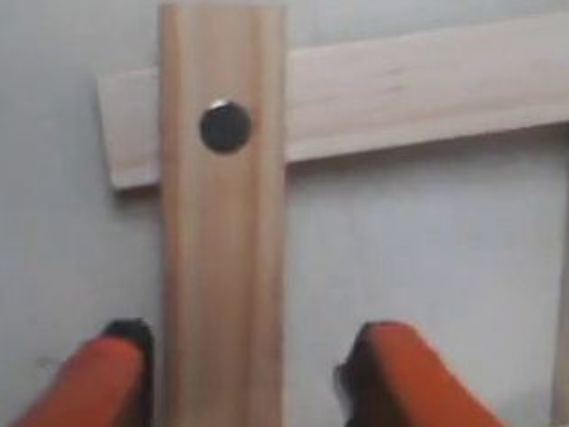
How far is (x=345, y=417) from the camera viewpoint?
156 millimetres

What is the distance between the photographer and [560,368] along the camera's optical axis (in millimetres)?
164

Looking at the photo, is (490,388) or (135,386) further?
(490,388)

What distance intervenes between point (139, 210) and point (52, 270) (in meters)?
0.016

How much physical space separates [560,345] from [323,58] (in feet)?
0.240

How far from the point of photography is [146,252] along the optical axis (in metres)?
0.140

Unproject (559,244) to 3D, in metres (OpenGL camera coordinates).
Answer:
(0.049, -0.005, -0.160)

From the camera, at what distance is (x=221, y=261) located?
12.4 centimetres

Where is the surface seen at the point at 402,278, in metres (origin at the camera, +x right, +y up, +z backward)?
(0.020, -0.011, -0.153)

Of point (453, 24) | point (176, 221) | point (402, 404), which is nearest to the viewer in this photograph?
point (402, 404)

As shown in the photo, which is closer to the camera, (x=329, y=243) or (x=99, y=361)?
(x=99, y=361)

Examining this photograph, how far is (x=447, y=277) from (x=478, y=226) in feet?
0.033

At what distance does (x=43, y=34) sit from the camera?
12.7cm

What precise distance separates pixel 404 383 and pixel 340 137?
4.3cm

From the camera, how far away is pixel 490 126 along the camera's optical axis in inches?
5.44

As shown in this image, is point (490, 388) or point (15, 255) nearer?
point (15, 255)

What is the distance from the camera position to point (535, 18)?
0.445 feet

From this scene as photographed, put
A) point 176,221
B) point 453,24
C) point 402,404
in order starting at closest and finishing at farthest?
point 402,404 → point 176,221 → point 453,24

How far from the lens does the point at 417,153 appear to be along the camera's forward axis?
0.484ft

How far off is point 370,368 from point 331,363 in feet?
0.128

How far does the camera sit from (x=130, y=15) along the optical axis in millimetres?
130

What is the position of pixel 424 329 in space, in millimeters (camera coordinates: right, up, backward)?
(24, -20, -156)
